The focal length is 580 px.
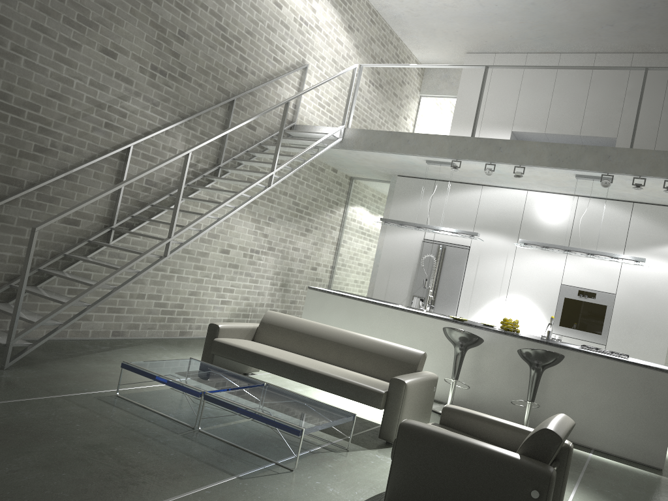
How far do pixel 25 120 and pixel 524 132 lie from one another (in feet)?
27.7

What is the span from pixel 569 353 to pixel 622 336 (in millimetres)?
1961

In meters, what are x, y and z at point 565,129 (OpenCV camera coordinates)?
(4.15, -2.17, 10.39)

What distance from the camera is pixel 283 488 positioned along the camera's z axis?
3305 millimetres

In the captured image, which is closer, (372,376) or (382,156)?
(372,376)

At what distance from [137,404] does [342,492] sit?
177 cm

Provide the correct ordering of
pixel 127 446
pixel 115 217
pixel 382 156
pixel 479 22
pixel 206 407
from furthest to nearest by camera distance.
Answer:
pixel 479 22 → pixel 382 156 → pixel 115 217 → pixel 206 407 → pixel 127 446

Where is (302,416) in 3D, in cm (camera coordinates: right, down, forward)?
(-22, 113, 394)

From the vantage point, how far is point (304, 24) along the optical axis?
864cm

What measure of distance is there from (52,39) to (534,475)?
17.4 ft

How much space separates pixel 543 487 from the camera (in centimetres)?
284

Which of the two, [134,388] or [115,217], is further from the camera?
[115,217]

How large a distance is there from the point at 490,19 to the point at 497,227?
385cm

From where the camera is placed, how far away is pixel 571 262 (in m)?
8.08

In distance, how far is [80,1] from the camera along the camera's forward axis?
5496mm

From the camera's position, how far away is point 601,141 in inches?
409

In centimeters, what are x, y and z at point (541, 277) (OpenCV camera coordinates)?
(295, 39, 825)

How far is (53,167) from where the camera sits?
18.2ft

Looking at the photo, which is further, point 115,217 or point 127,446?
point 115,217

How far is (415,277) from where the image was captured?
913cm

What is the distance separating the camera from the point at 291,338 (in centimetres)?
584

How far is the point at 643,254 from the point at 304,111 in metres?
5.24

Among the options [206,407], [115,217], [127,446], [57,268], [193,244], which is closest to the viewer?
[127,446]
